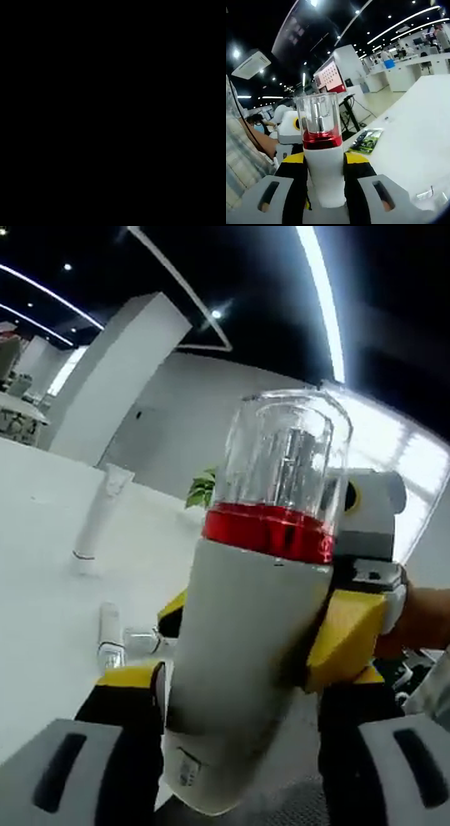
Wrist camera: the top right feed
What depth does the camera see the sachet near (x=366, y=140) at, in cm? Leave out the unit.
41.1

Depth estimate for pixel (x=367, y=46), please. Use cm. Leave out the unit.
462.9

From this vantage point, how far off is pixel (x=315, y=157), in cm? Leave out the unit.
8.1

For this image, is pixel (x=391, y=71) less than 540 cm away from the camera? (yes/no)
Yes.

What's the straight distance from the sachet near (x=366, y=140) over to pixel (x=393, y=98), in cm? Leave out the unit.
239.4

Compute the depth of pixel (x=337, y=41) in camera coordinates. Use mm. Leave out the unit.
3573

